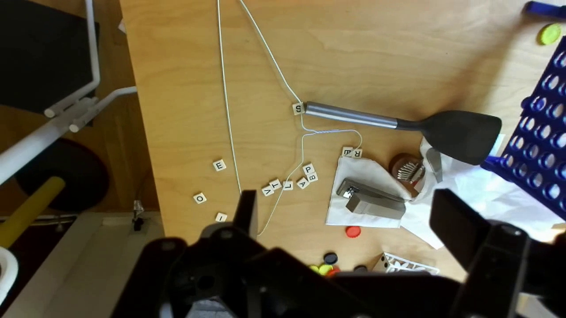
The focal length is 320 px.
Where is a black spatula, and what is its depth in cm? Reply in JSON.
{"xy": [460, 131], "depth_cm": 56.8}
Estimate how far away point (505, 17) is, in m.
0.513
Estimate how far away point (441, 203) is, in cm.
15.0
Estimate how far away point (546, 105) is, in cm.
50.6
